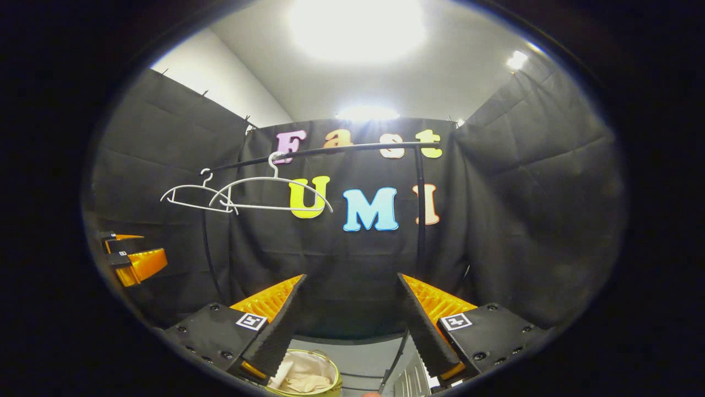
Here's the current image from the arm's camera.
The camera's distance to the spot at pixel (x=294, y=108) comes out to 108.7 inches.
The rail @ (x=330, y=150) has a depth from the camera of 18.3 inches.
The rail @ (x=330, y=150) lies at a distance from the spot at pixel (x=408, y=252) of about 34.8 inches.
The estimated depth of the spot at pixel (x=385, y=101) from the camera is 96.3 inches.
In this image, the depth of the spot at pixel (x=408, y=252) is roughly 41.2 inches.
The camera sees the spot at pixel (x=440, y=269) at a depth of 39.9 inches.
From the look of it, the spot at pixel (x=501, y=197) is 28.3 inches from the camera.
